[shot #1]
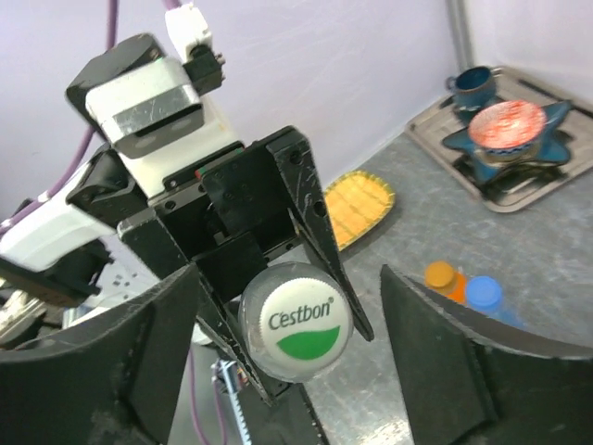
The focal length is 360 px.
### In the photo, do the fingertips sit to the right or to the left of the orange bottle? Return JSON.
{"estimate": "left"}

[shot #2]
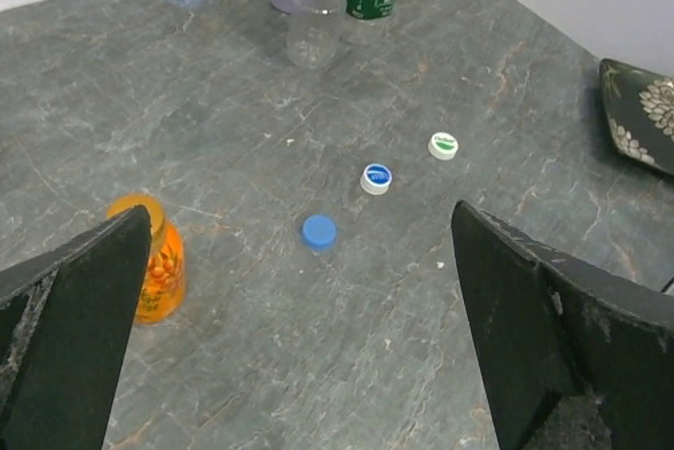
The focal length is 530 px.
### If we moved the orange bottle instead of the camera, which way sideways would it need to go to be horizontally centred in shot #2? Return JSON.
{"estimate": "right"}

